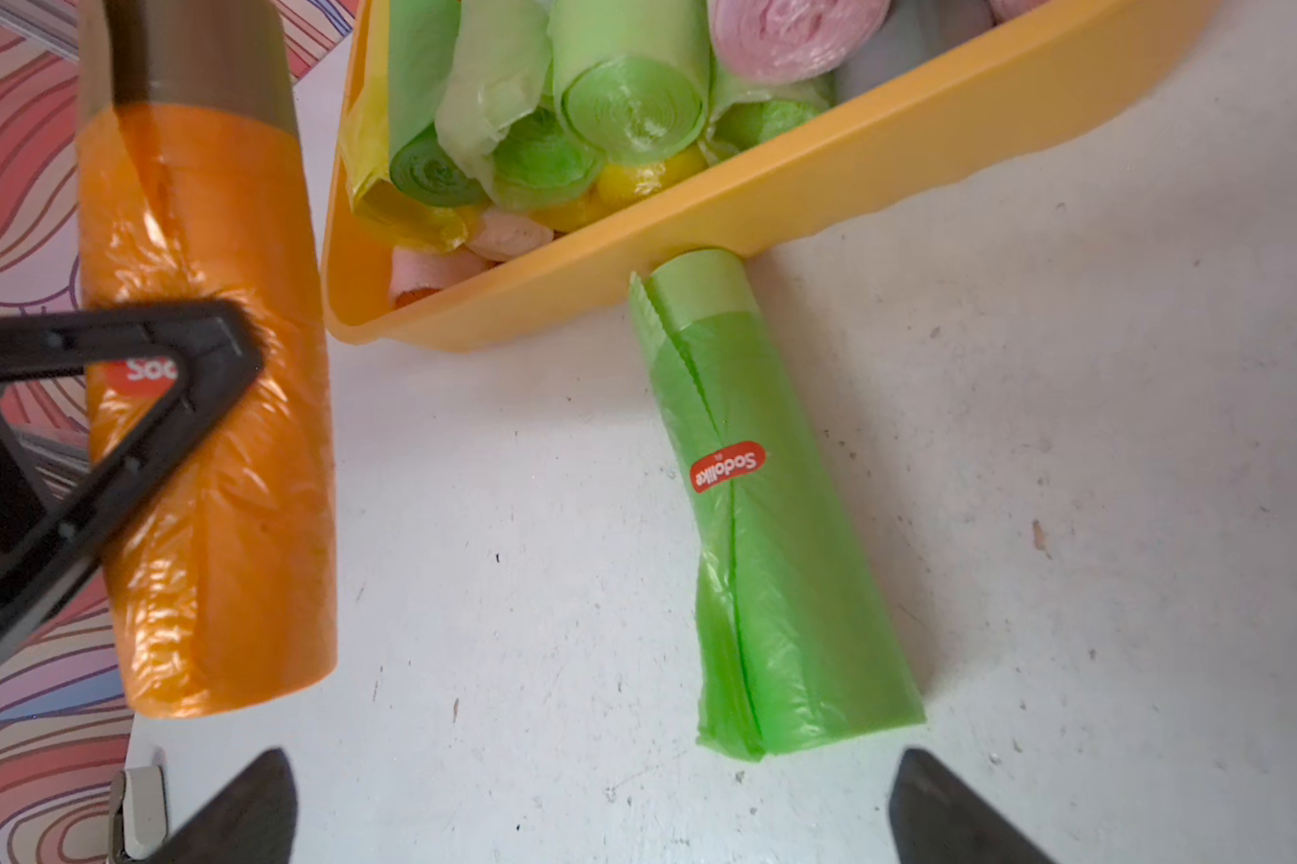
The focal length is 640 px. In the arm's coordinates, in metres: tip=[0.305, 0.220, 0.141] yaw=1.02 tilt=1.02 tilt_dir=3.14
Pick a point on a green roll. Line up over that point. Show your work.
Green roll: at (810, 680)
Where the gripper would land: (829, 741)
Error right in the picture ≈ -0.003 m
Error up in the picture ≈ 0.013 m
Picture right, in the arm's axes = (cos(yaw), sin(yaw)) = (cos(1.02), sin(1.02)) = (0.523, 0.852)
Picture up, in the arm's axes = (-sin(yaw), cos(yaw)) = (-0.852, 0.523)
Move = error right · picture right + error up · picture up = -0.003 · (0.523, 0.852) + 0.013 · (-0.852, 0.523) = (-0.013, 0.004) m
Goal = tip + move = (0.305, 0.220) + (-0.013, 0.004) = (0.292, 0.224) m
Length of the move = √((-0.013)² + 0.004²) = 0.014 m
Lined up before moving (within 0.02 m)? 0.014 < 0.02, so yes
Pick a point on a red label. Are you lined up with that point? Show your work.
Red label: at (740, 457)
Where the gripper would land: (829, 741)
Error right in the picture ≈ -0.018 m
Error up in the picture ≈ 0.072 m
Picture right, in the arm's axes = (cos(yaw), sin(yaw)) = (cos(1.02), sin(1.02)) = (0.523, 0.852)
Picture up, in the arm's axes = (-sin(yaw), cos(yaw)) = (-0.852, 0.523)
Move = error right · picture right + error up · picture up = -0.018 · (0.523, 0.852) + 0.072 · (-0.852, 0.523) = (-0.071, 0.022) m
Goal = tip + move = (0.305, 0.220) + (-0.071, 0.022) = (0.234, 0.242) m
Length of the move = √((-0.071)² + 0.022²) = 0.074 m
Lined up (within 0.02 m)? 0.074 ≥ 0.02, so no
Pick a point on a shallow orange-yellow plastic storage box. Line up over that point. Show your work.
Shallow orange-yellow plastic storage box: at (1035, 81)
Where the gripper would land: (829, 741)
Error right in the picture ≈ 0.072 m
Error up in the picture ≈ 0.133 m
Picture right, in the arm's axes = (cos(yaw), sin(yaw)) = (cos(1.02), sin(1.02)) = (0.523, 0.852)
Picture up, in the arm's axes = (-sin(yaw), cos(yaw)) = (-0.852, 0.523)
Move = error right · picture right + error up · picture up = 0.072 · (0.523, 0.852) + 0.133 · (-0.852, 0.523) = (-0.076, 0.131) m
Goal = tip + move = (0.305, 0.220) + (-0.076, 0.131) = (0.229, 0.351) m
Length of the move = √((-0.076)² + 0.131²) = 0.151 m
Lined up before moving (within 0.02 m)? 0.151 ≥ 0.02, so no
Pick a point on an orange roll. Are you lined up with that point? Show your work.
Orange roll: at (192, 162)
Where the gripper would land: (829, 741)
Error right in the picture ≈ -0.070 m
Error up in the picture ≈ 0.110 m
Picture right, in the arm's axes = (cos(yaw), sin(yaw)) = (cos(1.02), sin(1.02)) = (0.523, 0.852)
Picture up, in the arm's axes = (-sin(yaw), cos(yaw)) = (-0.852, 0.523)
Move = error right · picture right + error up · picture up = -0.070 · (0.523, 0.852) + 0.110 · (-0.852, 0.523) = (-0.130, -0.002) m
Goal = tip + move = (0.305, 0.220) + (-0.130, -0.002) = (0.175, 0.218) m
Length of the move = √((-0.130)² + (-0.002)²) = 0.130 m
Lined up (within 0.02 m)? 0.130 ≥ 0.02, so no
